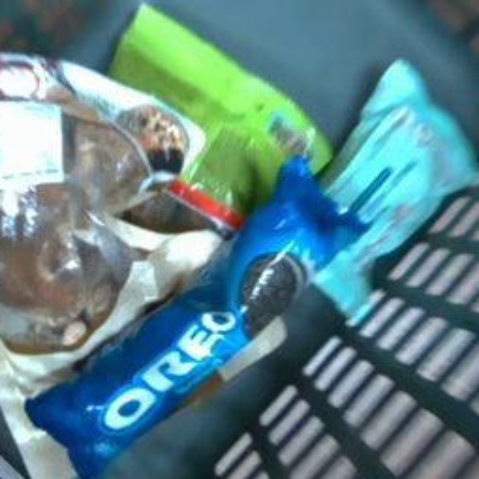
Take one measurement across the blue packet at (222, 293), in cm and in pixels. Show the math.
Actual span ~ 17.7 cm
Edge pixels: (60, 444), (326, 198)
Span in pixels = sqrt((326 - 60)**2 + (444 - 198)**2) = 362 px
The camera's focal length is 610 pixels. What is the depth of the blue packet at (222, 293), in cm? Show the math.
Distance = focal length * actual span / span in pixels = 610 * 17.7 / 362 = 29.8 cm
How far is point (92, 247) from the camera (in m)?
0.294
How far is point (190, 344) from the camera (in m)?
0.288
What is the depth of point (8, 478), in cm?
32.4
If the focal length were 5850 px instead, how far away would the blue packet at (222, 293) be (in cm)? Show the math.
Distance = focal length * actual span / span in pixels = 5850 * 17.7 / 362 = 286.0 cm
